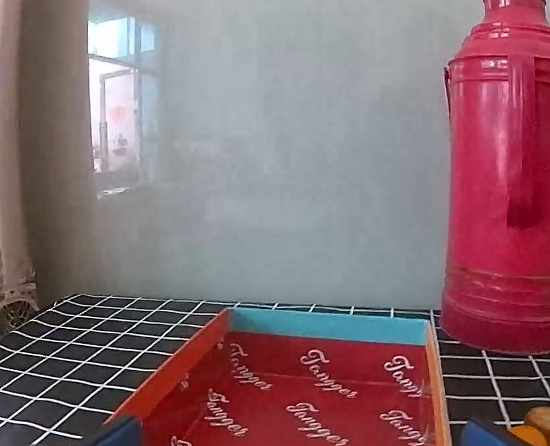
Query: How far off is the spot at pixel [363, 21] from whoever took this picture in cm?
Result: 55.9
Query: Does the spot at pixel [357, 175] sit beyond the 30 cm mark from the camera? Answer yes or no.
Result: yes
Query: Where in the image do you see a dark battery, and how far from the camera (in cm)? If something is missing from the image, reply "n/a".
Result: n/a
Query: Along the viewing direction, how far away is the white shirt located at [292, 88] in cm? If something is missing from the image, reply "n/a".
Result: n/a
